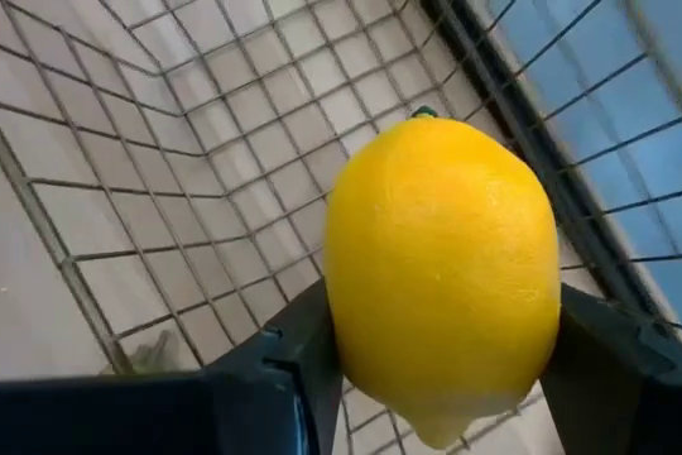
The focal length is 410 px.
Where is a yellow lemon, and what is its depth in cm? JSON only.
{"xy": [441, 273], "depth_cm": 7.3}
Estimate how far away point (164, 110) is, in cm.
25.8
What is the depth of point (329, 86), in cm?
27.1
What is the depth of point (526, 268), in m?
0.075
